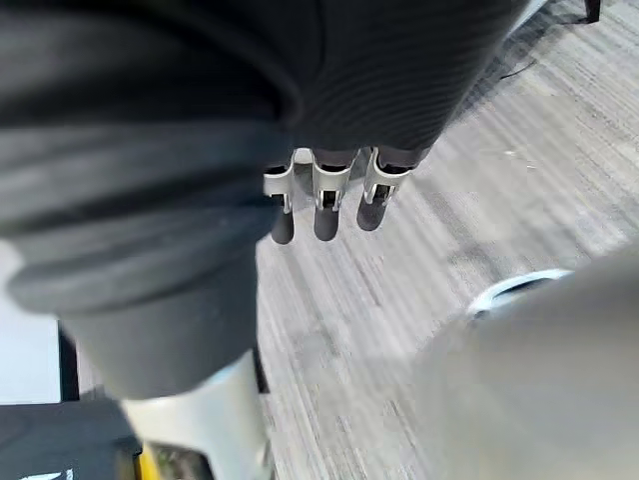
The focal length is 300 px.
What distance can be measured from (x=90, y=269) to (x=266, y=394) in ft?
2.23

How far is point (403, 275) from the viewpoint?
0.58 meters

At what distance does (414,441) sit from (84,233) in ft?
1.92

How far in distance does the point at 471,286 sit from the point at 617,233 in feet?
0.72

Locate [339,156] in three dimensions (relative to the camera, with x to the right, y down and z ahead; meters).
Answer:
(0.011, -0.036, 0.115)

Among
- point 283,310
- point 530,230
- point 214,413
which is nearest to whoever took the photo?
point 214,413

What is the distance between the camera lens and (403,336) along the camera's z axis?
55.0 cm

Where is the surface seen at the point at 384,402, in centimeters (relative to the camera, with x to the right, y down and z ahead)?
(13.2, 26.6, 53.2)

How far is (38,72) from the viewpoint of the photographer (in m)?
0.04

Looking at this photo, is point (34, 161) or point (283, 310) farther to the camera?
point (283, 310)

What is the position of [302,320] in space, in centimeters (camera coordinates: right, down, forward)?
(-1.8, 14.9, 65.7)

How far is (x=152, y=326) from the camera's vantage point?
0.163 feet

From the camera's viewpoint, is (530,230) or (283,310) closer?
(530,230)

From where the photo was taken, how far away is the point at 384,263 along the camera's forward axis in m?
0.61

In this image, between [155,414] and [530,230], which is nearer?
[155,414]

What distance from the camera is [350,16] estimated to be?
0.05m

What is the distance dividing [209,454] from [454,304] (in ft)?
1.77

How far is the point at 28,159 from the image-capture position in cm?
3.9

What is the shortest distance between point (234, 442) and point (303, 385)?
23.46 inches

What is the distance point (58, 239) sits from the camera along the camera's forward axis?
4.3 centimetres

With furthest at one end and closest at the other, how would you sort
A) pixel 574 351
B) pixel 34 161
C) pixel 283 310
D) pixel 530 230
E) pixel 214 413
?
pixel 283 310
pixel 530 230
pixel 574 351
pixel 214 413
pixel 34 161

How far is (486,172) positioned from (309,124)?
0.60 meters

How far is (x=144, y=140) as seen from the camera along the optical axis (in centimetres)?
4.2
